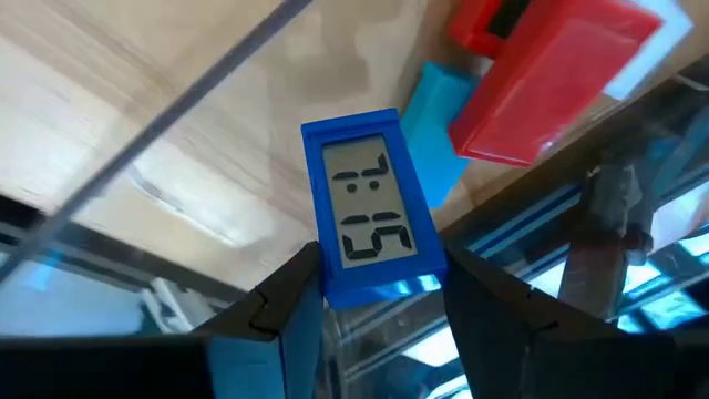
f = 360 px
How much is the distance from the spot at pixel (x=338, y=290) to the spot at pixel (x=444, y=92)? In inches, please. 3.5 in
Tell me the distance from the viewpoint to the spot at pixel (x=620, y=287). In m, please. 0.155 m
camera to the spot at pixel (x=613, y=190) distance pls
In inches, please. 6.8 in
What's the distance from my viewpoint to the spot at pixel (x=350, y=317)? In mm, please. 248 mm
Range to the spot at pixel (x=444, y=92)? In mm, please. 139 mm
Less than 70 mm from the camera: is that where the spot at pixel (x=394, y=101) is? no
